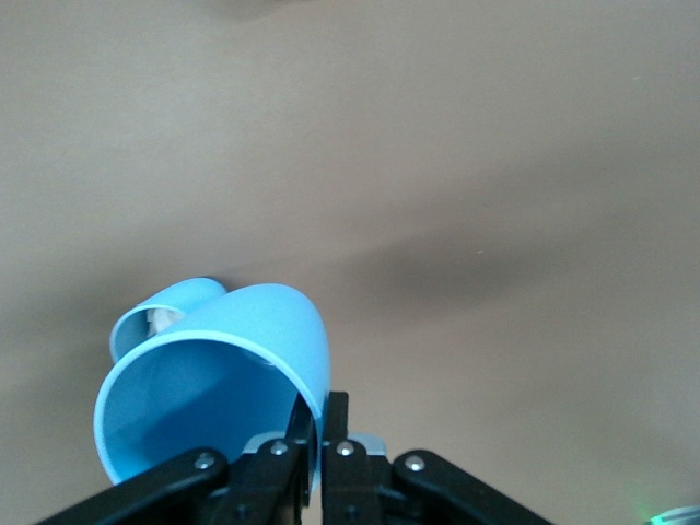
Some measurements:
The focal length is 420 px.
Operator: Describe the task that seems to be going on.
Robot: The gripper is grasping a blue cup by its rim, perhaps to move it.
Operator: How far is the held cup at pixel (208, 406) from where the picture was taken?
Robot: The camera is 0.20 m from the held cup at pixel (208, 406).
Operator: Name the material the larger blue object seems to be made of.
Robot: Plastic
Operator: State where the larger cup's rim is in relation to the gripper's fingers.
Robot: Between the fingers
